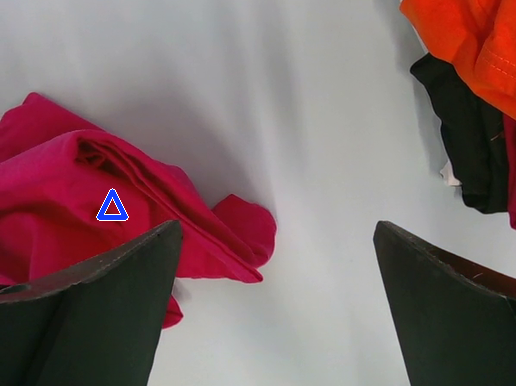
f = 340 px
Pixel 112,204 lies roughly 7.5 inches from the fingertips.
